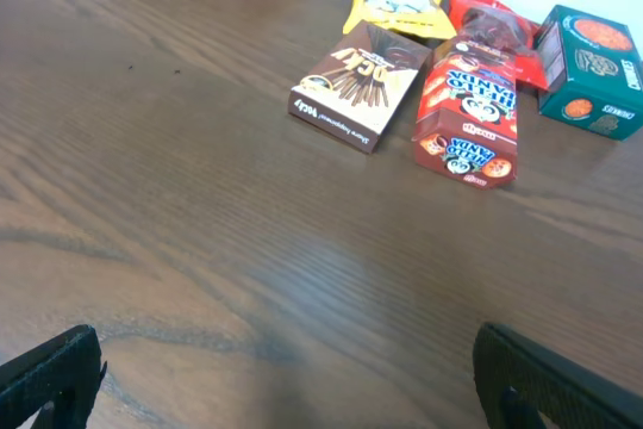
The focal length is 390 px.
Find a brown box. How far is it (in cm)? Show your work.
Pixel: (362, 82)
Endpoints: (324, 59), (399, 105)
Size in the image = √((399 - 324)² + (105 - 59)²) = 88 px
True size ≈ 7.2 cm
Distance from the camera = focal length × true size / size in the image = 390 × 7.2 / 88 = 31.9 cm
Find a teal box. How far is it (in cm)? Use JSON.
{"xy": [601, 72], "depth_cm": 34.5}
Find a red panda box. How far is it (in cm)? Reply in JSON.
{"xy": [469, 107], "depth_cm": 28.2}
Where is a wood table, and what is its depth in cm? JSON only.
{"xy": [142, 215], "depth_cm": 23.9}
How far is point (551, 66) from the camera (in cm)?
36.9
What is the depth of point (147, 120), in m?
0.29
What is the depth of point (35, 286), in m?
0.20
